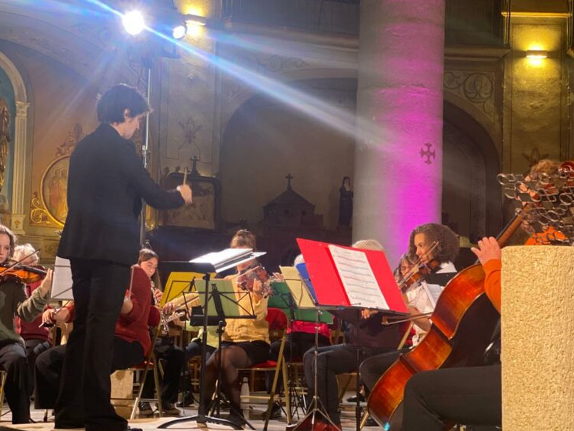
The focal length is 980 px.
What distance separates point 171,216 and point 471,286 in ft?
34.3

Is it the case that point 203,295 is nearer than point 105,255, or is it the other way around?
point 105,255

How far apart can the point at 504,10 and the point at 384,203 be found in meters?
7.38

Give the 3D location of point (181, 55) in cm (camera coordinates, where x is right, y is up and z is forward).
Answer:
(-152, 232, 1413)

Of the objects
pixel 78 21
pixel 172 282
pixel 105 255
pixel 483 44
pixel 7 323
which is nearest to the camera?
pixel 105 255

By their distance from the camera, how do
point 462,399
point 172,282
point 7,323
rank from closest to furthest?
point 462,399 → point 7,323 → point 172,282

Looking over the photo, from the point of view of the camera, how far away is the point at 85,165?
442 cm

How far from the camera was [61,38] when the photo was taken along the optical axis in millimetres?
13178

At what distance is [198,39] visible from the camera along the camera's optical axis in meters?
14.4

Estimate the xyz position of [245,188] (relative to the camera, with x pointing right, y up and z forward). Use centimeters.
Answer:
(-69, 45, 1604)

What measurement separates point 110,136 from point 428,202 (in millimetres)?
6556

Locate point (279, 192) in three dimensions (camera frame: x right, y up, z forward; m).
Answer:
(-0.12, 0.39, 16.32)

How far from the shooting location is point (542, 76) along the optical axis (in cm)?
1633

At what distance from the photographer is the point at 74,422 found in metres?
4.49

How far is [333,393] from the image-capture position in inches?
252

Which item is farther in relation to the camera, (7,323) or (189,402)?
(189,402)

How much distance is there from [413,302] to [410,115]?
17.3ft

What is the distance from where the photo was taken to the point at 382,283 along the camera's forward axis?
4.05 m

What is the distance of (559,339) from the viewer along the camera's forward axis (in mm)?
2433

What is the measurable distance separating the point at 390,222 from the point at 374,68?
169 cm

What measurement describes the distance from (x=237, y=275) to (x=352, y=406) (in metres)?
2.51

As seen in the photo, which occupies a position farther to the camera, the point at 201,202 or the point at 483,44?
the point at 483,44

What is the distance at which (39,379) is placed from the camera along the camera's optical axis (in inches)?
228
